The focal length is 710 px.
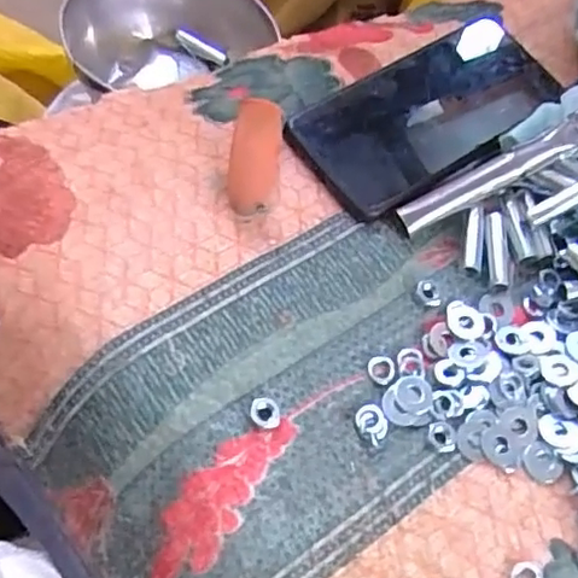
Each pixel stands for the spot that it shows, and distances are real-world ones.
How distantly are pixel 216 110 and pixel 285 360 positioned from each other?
0.16 m

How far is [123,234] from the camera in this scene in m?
0.36

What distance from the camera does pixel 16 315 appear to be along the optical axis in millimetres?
347

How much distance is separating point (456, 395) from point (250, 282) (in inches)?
4.47

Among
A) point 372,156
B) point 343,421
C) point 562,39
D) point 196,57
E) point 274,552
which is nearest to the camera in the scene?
point 274,552

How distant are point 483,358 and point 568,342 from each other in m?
0.05

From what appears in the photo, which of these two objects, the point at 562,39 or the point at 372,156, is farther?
the point at 562,39

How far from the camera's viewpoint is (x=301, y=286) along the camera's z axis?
13.93 inches

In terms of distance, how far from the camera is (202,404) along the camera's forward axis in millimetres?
321

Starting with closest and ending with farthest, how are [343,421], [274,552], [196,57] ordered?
[274,552]
[343,421]
[196,57]

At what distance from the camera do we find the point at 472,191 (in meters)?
0.37

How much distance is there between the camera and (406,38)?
0.45 m

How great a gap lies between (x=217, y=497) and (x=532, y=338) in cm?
17.3

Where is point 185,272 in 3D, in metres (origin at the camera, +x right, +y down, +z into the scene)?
(-0.050, -0.008, 0.352)

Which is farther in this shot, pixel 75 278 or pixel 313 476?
pixel 75 278

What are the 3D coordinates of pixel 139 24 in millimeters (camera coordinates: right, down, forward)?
(-106, -188, 514)

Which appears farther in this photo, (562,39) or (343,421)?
(562,39)

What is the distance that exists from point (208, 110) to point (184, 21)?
0.14m

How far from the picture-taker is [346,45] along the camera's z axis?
0.46 metres

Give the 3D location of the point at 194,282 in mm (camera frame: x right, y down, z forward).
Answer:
(-45, -3, 348)

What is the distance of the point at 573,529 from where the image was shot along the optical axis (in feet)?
1.01

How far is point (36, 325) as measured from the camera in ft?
1.12

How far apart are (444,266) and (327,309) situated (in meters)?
0.07
